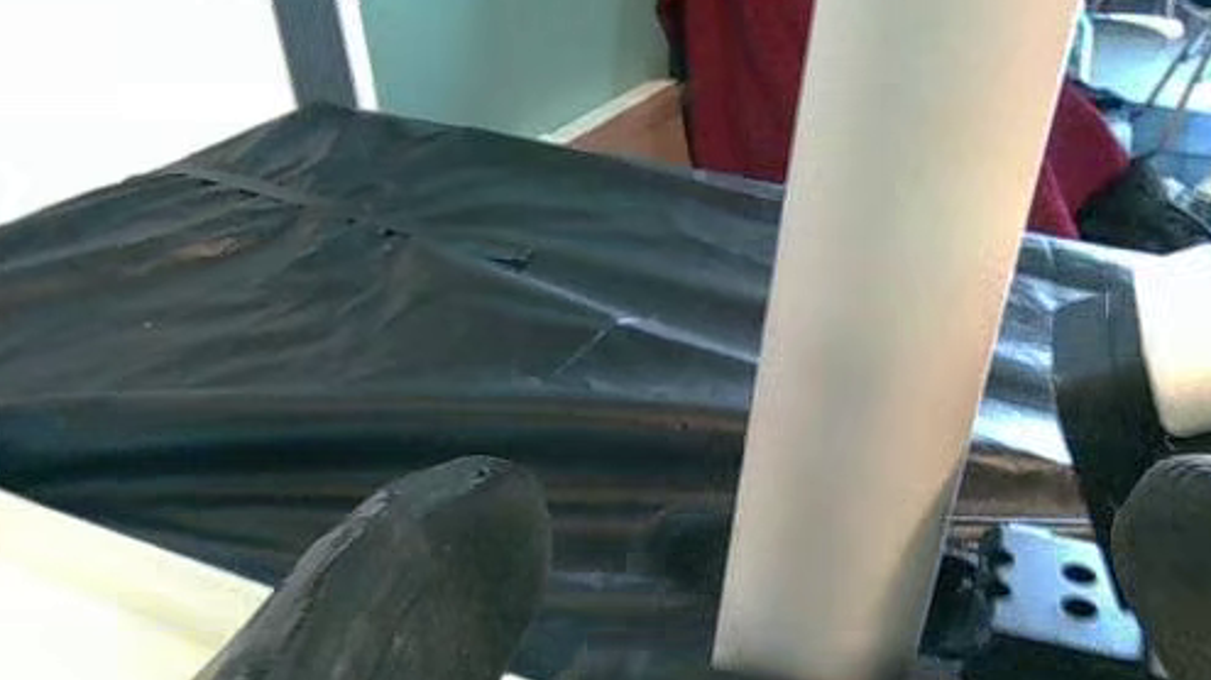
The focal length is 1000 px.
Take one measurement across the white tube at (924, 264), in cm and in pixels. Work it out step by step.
Physical span ≈ 4.1 cm
Endpoints: (783, 231), (1007, 284)
Span in the image = sqrt((1007 - 783)^2 + (284 - 231)^2) = 230 px
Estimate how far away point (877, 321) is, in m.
0.174
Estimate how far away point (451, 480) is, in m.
0.085
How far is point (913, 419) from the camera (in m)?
0.180
